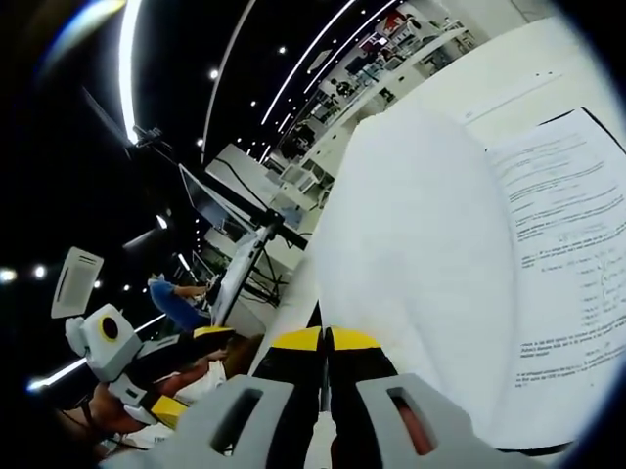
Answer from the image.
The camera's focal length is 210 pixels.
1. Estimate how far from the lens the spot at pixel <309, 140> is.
4.72 m.
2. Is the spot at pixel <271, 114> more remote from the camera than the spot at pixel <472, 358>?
Yes.
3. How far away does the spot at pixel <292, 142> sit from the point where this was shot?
4.82 m.
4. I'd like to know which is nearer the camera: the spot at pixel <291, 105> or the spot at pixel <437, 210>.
The spot at pixel <437, 210>.
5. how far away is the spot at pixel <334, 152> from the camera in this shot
2.51 m.
